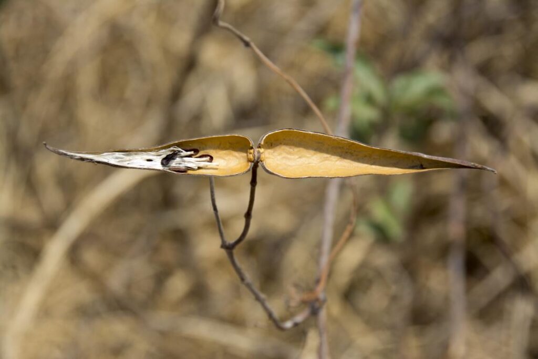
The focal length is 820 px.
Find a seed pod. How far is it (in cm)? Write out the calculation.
Position in the image: (274, 157)
Edge pixels: (45, 144), (494, 171)
Apparent span = sqrt((494 - 45)^2 + (171 - 144)^2) = 450 px
Physical span ≈ 12.2 cm
Depth = focal length * physical span / apparent span = 820 * 12.2 / 450 = 22.2 cm
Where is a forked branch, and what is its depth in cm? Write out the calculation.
Position in the image: (240, 269)
Edge pixels: (212, 177), (288, 328)
Apparent span = sqrt((288 - 212)^2 + (328 - 177)^2) = 169 px
Physical span ≈ 5.9 cm
Depth = focal length * physical span / apparent span = 820 * 5.9 / 169 = 28.6 cm
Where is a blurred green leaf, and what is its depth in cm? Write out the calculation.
Position in the image: (420, 92)
Edge pixels: (390, 92), (448, 92)
Apparent span = 448 - 390 = 58 px
Physical span ≈ 3.2 cm
Depth = focal length * physical span / apparent span = 820 * 3.2 / 58 = 45.2 cm
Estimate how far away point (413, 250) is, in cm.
60.1
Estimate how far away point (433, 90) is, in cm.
44.0
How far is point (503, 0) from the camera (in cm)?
59.9
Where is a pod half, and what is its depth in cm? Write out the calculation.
Position in the image: (342, 157)
Edge pixels: (260, 151), (494, 171)
Apparent span = sqrt((494 - 260)^2 + (171 - 151)^2) = 235 px
Physical span ≈ 6.4 cm
Depth = focal length * physical span / apparent span = 820 * 6.4 / 235 = 22.3 cm
